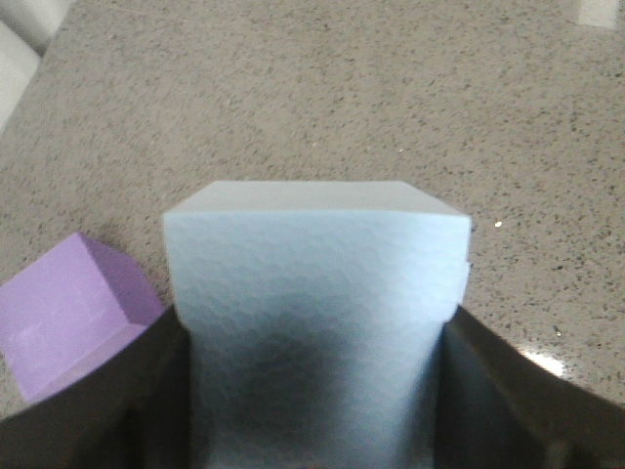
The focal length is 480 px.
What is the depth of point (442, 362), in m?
0.099
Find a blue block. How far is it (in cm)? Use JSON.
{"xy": [312, 333], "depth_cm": 9.4}
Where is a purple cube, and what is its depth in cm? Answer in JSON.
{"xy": [74, 313], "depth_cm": 23.6}
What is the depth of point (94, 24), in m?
0.377
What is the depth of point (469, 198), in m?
0.290
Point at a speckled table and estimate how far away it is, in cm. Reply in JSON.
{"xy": [322, 106], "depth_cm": 32.5}
